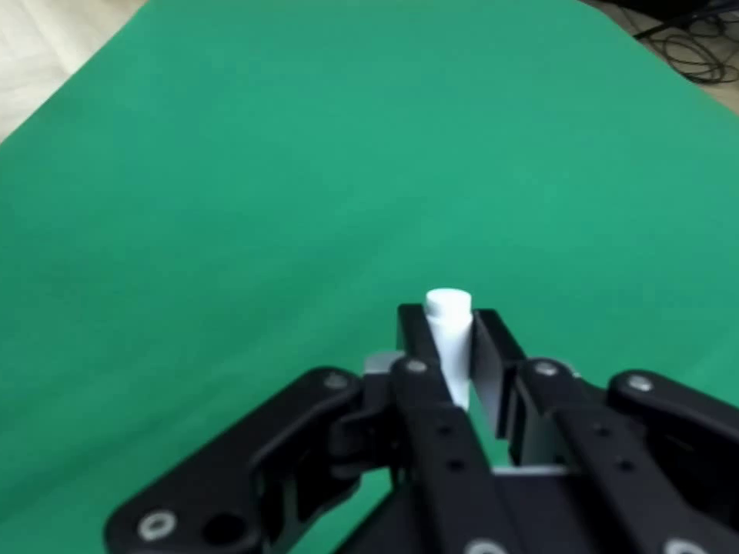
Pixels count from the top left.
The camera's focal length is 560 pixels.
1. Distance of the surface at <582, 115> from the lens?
Looks like 563 mm.
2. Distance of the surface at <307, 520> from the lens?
Looks like 112 mm.
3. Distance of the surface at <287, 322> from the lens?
Looks like 373 mm.
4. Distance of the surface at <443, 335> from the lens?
Looks like 160 mm.
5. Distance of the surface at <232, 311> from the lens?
Looks like 367 mm.
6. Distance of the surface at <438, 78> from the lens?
Looks like 538 mm.
